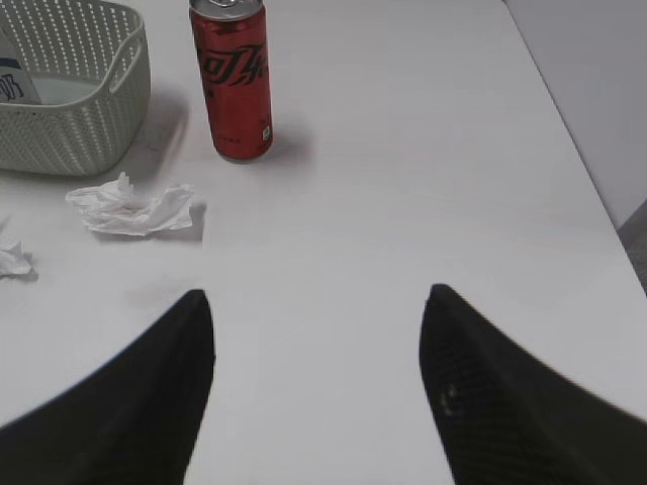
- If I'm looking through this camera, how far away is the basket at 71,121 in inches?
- 15.3 inches
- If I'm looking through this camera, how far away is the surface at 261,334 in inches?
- 14.6 inches
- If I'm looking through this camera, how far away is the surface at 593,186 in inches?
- 19.0 inches
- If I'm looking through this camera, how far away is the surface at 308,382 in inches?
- 13.7 inches
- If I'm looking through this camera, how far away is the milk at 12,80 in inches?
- 17.4 inches
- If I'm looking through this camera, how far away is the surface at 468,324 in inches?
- 3.9 inches
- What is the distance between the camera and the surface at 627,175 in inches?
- 17.6 inches
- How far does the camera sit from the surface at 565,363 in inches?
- 14.4 inches
